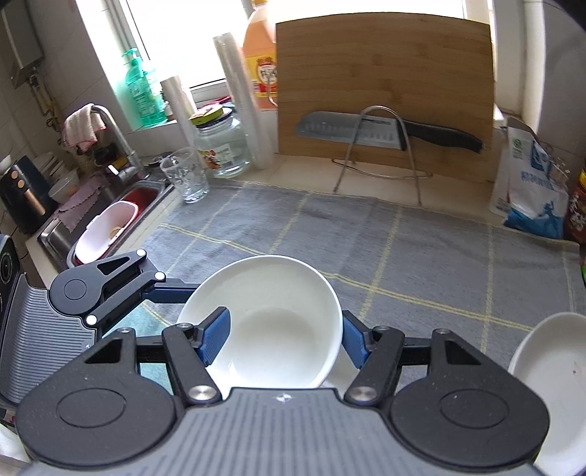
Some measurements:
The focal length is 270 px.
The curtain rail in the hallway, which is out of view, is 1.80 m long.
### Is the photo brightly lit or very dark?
Brightly lit

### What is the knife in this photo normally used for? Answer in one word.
Cutting

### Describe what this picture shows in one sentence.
A black gripper reaches over a kitchen counter with a white cup, a checked cloth, a wooden board and a knife on a wire stand, next to a sink.

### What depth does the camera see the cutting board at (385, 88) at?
329 mm

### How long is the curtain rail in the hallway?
1.80 m

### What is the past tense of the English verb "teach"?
Taught

